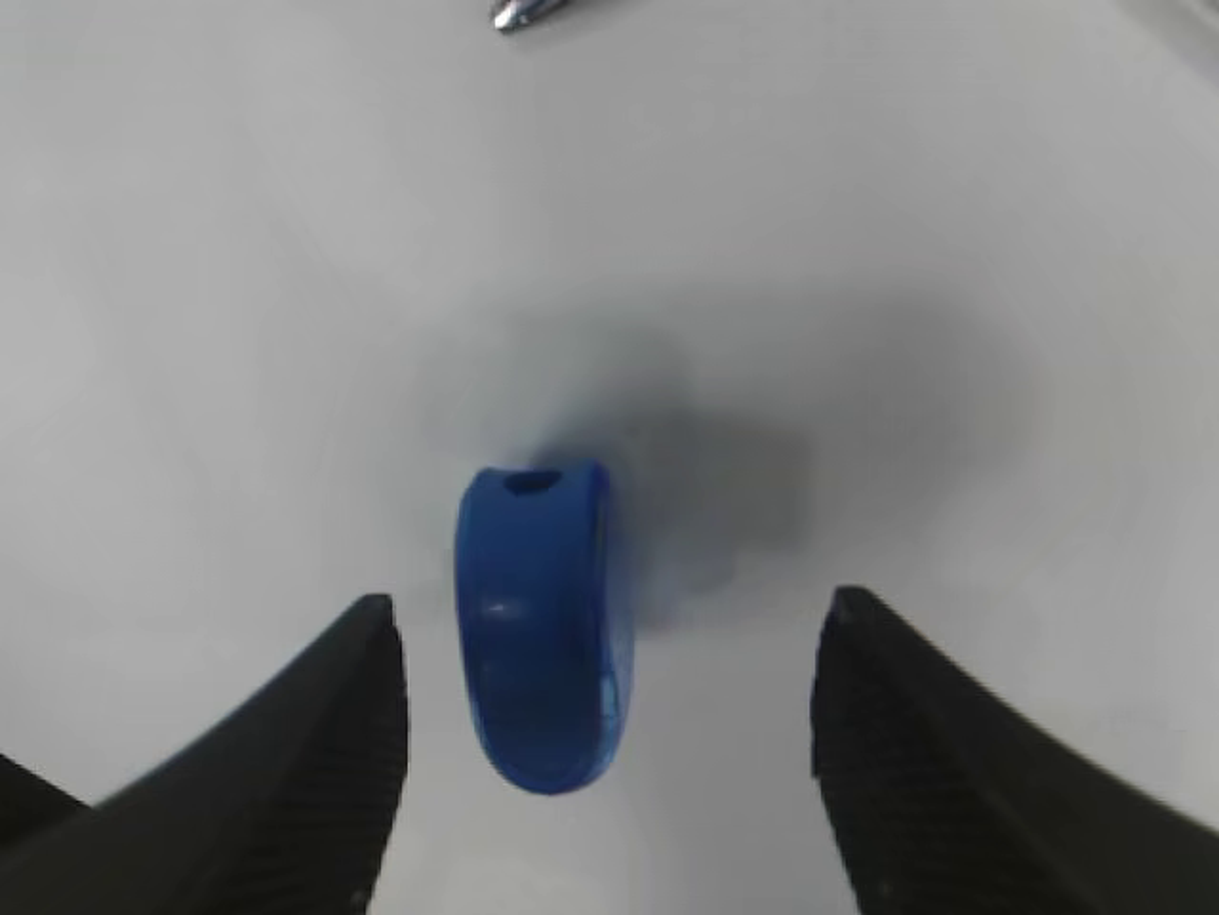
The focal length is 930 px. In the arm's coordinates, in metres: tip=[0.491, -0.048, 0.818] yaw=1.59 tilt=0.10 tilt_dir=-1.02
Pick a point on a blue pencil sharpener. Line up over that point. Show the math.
Blue pencil sharpener: at (539, 622)
Spot straight below the gripper: (604, 618)
Offset right in the image ≈ -0.007 m
Offset up in the image ≈ 0.003 m
Image right, in the arm's axes = (cos(yaw), sin(yaw)) = (cos(1.59), sin(1.59)) = (-0.019, 1.000)
Image up, in the arm's axes = (-sin(yaw), cos(yaw)) = (-1.000, -0.019)
Move = offset right × image right + offset up × image up = -0.007 × (-0.019, 1.000) + 0.003 × (-1.000, -0.019) = (-0.003, -0.007) m
Target = tip + move = (0.491, -0.048) + (-0.003, -0.007) = (0.488, -0.055) m
Length of the move = √((-0.003)² + (-0.007)²) = 0.008 m
Lined up before moving (within 0.02 m)? 0.008 < 0.02, so yes
